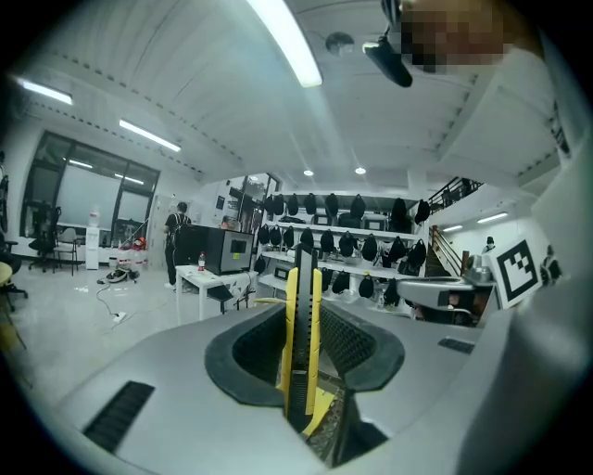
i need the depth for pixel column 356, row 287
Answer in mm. Roughly 1631 mm
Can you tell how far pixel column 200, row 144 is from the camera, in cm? Roughly 192 cm
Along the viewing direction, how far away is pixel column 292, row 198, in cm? Roughly 169 cm
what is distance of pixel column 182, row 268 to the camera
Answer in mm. Roughly 1223 mm
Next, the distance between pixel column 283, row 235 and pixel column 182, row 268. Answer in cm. Roughly 122 cm
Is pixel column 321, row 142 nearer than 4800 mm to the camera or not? Yes
